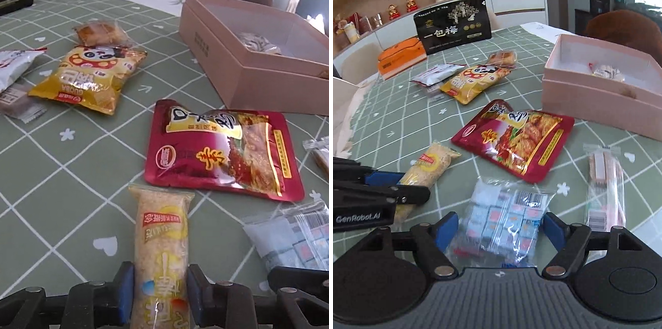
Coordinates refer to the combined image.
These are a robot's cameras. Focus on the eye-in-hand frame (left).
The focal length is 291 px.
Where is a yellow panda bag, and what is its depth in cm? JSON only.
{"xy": [87, 80], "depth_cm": 24.0}
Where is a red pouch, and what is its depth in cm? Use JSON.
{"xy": [218, 146], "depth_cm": 21.8}
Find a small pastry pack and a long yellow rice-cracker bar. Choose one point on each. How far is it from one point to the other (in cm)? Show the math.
Small pastry pack: at (99, 32), depth ~ 31.2 cm
Long yellow rice-cracker bar: at (160, 232), depth ~ 14.4 cm
Offset across the image ~ 23.6 cm
Depth offset = 31.2 - 14.4 = 16.8 cm
Distance = sqrt(offset across the image**2 + depth offset**2) = sqrt(23.6**2 + 16.8**2) = 29.0 cm
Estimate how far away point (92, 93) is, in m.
0.24
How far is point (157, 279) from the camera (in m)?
0.13
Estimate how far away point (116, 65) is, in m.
0.26
